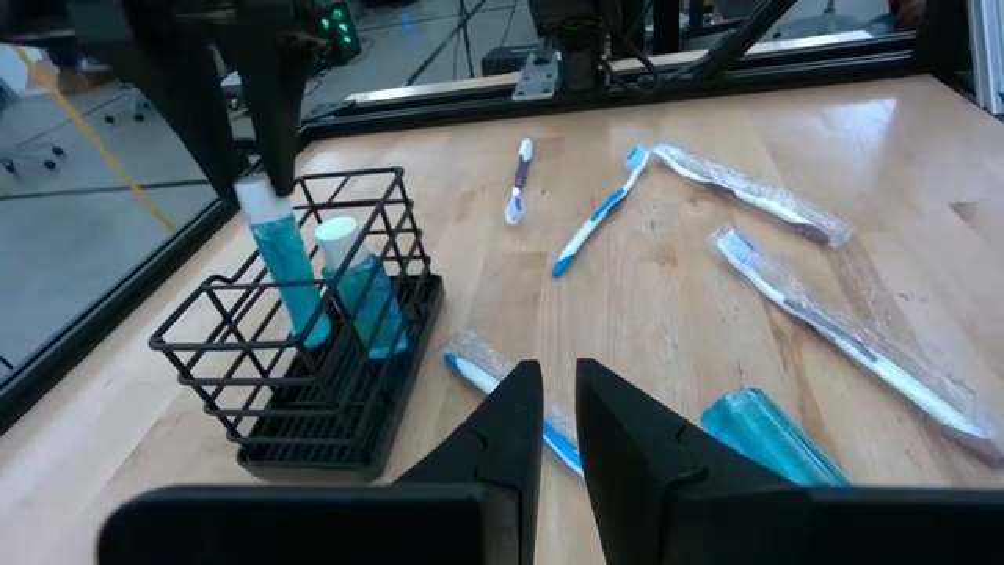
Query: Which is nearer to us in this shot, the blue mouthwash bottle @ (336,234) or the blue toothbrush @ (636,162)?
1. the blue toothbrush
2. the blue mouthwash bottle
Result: 2.
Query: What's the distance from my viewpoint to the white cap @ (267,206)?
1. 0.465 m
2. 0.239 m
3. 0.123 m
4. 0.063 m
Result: 2.
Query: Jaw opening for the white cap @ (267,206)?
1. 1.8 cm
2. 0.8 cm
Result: 1.
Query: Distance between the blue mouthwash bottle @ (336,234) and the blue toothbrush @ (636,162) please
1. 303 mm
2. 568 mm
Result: 1.
